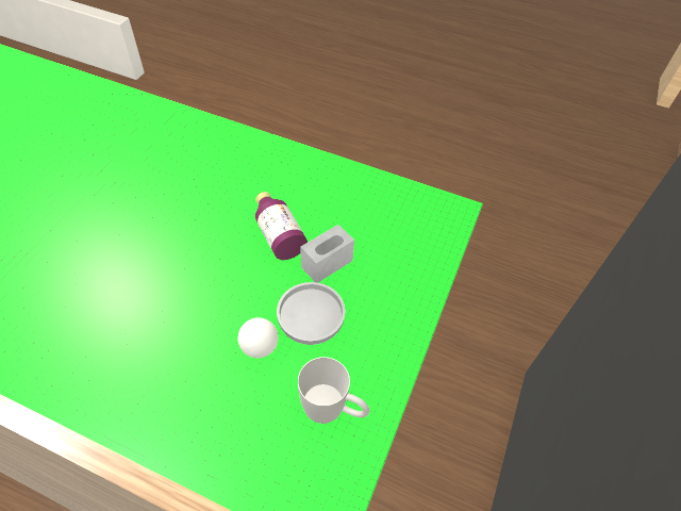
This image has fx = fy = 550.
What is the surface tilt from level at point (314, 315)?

0 degrees

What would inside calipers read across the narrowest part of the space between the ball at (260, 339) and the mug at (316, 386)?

7.9cm

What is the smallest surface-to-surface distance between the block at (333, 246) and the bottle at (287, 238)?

2.1cm

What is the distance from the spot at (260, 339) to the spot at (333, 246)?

24.5cm

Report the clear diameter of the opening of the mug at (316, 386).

7.5cm

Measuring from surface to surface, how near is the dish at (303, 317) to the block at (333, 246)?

0.9cm

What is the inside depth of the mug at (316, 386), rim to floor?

8.5cm

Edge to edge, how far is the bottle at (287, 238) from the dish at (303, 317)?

7.2cm

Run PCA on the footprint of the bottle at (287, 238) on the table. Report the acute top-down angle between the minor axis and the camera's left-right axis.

29 degrees

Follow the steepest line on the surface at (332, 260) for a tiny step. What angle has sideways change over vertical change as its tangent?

1 degree

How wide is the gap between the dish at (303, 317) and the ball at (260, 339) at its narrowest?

1.6cm

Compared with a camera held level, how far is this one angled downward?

53 degrees

